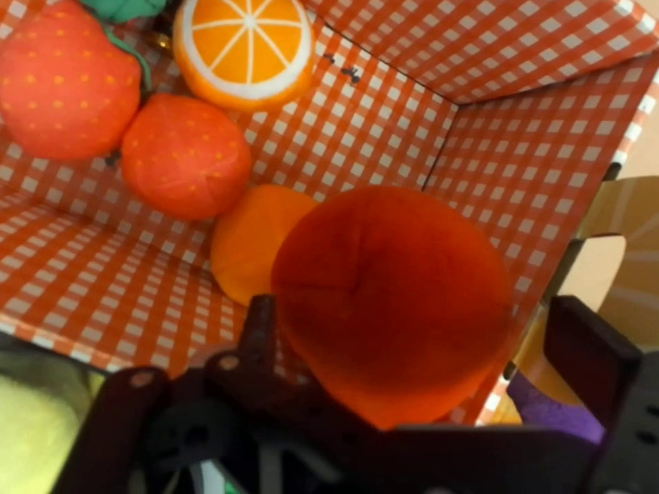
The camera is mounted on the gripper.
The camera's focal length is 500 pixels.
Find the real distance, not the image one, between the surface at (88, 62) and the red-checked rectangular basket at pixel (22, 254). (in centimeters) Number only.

6.9

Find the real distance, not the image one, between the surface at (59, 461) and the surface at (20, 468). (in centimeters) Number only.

1.1

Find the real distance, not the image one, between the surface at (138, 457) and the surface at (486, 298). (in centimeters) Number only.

10.1

